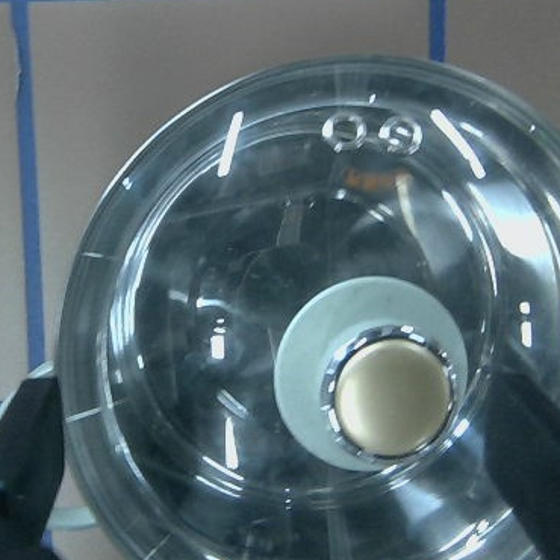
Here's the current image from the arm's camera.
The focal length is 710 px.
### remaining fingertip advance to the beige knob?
2.5 inches

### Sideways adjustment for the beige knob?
Right by 1.7 inches

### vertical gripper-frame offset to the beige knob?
Down by 1.2 inches

